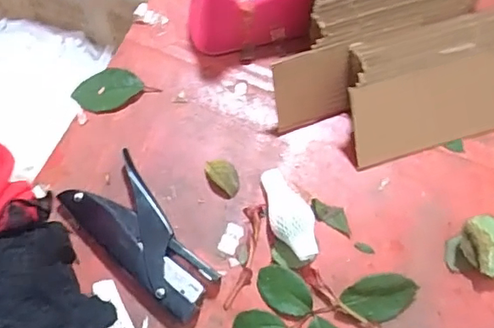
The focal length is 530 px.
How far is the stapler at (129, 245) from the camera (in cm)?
45.2
